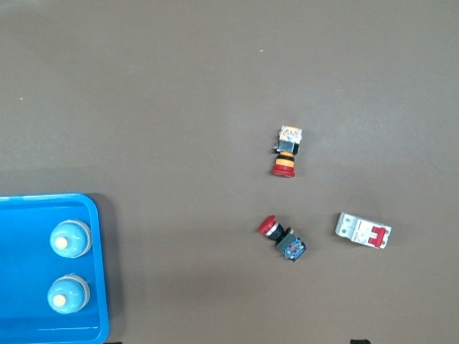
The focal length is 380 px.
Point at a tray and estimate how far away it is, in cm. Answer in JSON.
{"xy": [23, 338], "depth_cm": 65.8}
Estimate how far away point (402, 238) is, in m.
0.642
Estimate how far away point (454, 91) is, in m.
0.616
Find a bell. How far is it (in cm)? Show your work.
Location: (70, 237)
Opposite edges: (70, 219), (70, 258)
Size in pixels = 258 - 219 = 39 px
Actual size ≈ 6.4 cm
Depth = focal length × actual size / size in pixels = 380 × 6.4 / 39 = 62.4 cm
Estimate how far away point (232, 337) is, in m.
0.667
